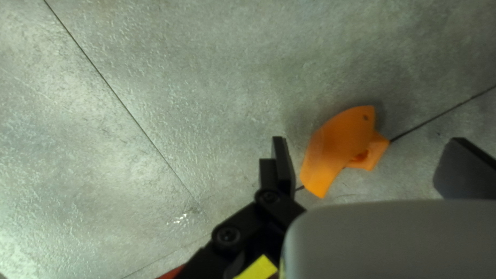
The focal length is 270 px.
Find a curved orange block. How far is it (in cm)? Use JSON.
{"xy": [330, 147], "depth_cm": 15.2}
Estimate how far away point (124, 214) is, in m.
0.19
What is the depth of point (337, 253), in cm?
6.8
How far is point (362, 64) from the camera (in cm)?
16.3
